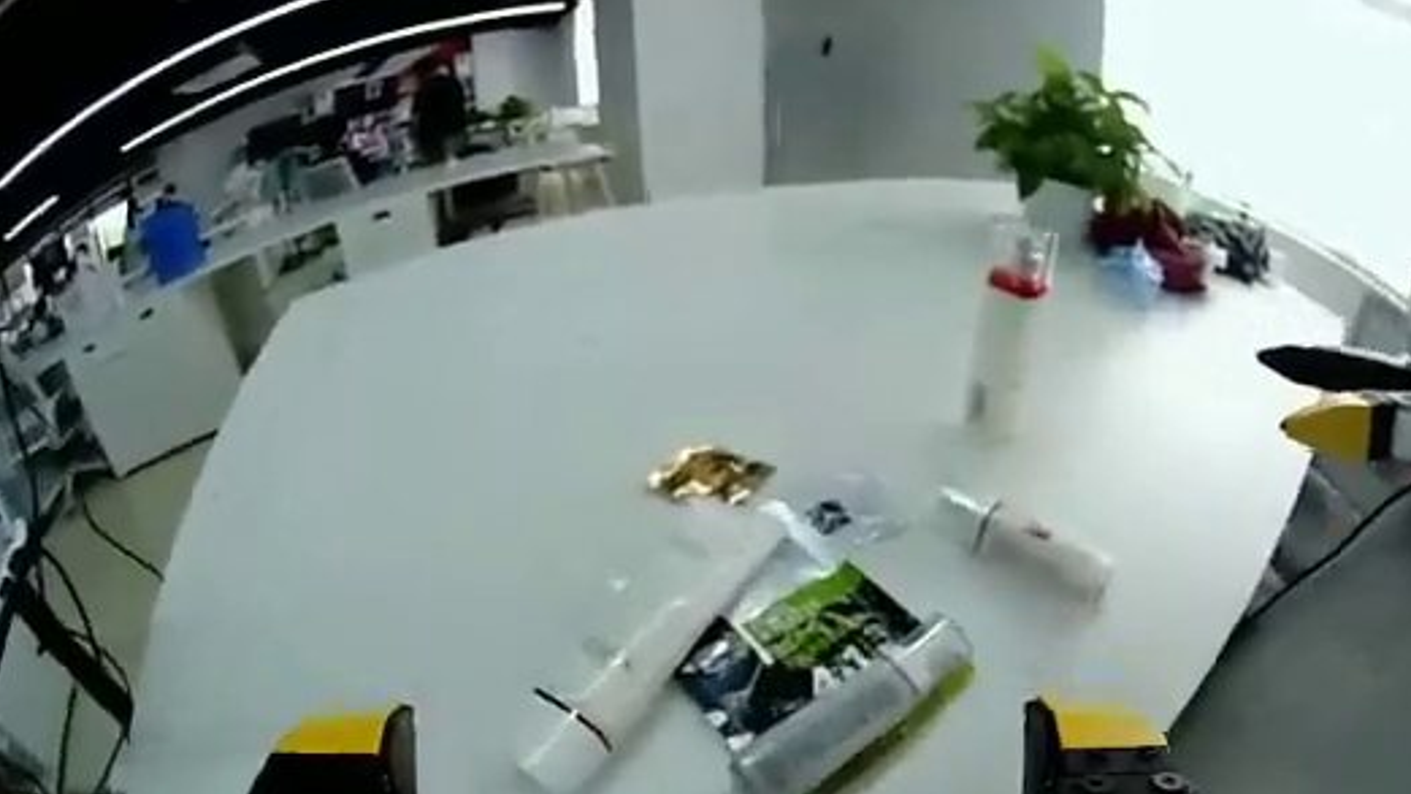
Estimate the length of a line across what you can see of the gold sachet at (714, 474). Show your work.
Real span ≈ 7.5 cm
Edge pixels: (657, 470), (768, 479)
Span in pixels = √((768 − 657)² + (479 − 470)²) = 111 px
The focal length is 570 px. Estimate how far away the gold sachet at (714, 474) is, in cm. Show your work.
Distance from the camera = focal length × real span ÷ span in pixels = 570 × 7.5 ÷ 111 = 38.5 cm
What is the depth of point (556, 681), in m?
0.237
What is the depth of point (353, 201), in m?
2.078
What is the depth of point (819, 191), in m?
1.187
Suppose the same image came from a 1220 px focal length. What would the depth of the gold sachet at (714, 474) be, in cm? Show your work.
Distance from the camera = focal length × real span ÷ span in pixels = 1220 × 7.5 ÷ 111 = 82.4 cm
